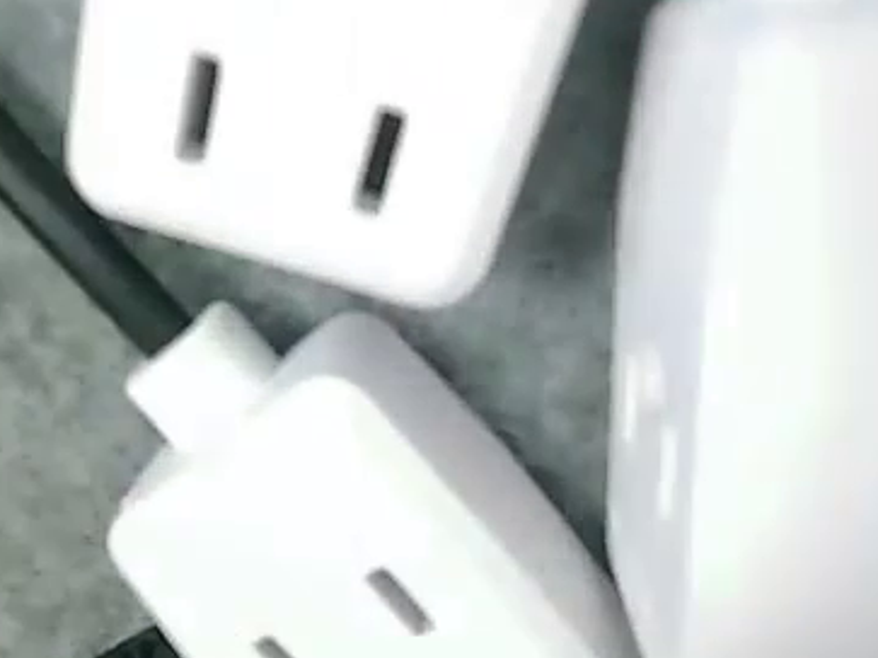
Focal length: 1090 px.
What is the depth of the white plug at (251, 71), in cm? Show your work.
True size ≈ 2.9 cm
Endpoints: (80, 50), (546, 107)
Size in the image = √((546 − 80)² + (107 − 50)²) = 469 px
Distance from the camera = focal length × true size ÷ size in the image = 1090 × 2.9 ÷ 469 = 6.7 cm
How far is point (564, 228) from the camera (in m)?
0.089
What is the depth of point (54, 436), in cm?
10.6
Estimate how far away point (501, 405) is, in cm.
9.7
